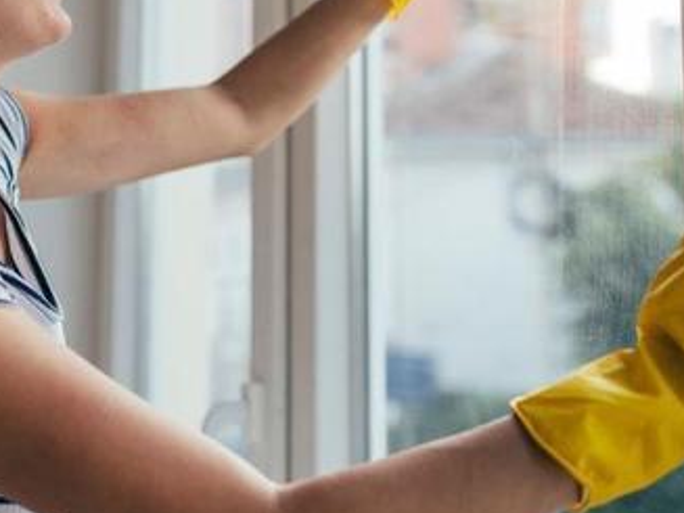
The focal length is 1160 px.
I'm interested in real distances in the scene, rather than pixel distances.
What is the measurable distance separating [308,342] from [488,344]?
23 centimetres

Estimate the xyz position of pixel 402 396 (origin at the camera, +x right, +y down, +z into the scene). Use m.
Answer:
(0.06, 0.14, 1.24)

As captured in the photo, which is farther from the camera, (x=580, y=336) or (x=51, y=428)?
(x=580, y=336)

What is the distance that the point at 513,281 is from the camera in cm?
109

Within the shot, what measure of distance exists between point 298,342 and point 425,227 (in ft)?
0.64

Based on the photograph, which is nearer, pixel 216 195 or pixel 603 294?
pixel 603 294

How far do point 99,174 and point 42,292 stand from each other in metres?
0.29

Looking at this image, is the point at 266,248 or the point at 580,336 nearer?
the point at 580,336

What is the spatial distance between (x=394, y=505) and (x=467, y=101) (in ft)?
1.99

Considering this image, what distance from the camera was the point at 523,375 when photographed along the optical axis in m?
1.06

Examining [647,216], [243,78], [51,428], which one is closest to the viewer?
[51,428]

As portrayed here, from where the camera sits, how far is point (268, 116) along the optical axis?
1167 millimetres

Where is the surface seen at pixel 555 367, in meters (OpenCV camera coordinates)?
(0.17, 0.09, 1.02)

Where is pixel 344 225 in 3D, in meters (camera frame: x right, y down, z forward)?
(0.00, -0.03, 1.28)

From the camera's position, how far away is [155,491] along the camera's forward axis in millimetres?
629

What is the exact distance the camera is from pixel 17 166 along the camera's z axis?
115 cm

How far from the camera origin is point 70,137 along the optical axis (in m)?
1.19

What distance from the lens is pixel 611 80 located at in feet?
3.20

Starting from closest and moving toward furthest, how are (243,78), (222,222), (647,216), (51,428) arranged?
(51,428) < (647,216) < (243,78) < (222,222)

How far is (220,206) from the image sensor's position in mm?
1795

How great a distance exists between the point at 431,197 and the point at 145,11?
921 mm

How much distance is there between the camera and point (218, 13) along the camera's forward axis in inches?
71.5

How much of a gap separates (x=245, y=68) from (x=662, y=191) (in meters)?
0.44
